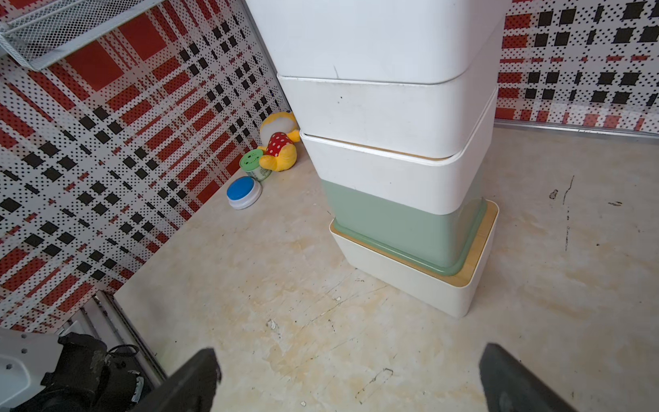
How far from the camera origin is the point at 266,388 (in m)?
0.400

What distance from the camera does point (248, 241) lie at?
1.995ft

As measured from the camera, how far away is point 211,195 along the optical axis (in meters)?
0.837

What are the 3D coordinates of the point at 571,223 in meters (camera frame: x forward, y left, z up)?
(0.395, -0.371, -0.025)

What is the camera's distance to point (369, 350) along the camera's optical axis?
38.3 cm

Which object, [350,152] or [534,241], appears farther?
[534,241]

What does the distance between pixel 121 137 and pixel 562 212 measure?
2.883ft

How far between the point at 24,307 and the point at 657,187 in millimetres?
1153

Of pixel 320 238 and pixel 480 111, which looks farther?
pixel 320 238

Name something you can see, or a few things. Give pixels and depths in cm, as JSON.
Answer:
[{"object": "tan lid", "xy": [461, 279], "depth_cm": 30.5}, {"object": "mint-green box", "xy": [406, 221], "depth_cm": 29.1}]

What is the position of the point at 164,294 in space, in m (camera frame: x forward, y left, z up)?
(0.594, 0.352, -0.178)

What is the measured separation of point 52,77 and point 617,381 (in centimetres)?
95.7

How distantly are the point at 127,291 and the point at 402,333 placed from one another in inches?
24.60

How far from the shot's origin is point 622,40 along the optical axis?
41.4 cm

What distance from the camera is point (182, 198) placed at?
30.41 inches

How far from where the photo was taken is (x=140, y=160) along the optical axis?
2.221ft

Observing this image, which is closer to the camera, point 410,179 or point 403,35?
point 403,35

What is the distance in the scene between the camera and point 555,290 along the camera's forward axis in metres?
0.348
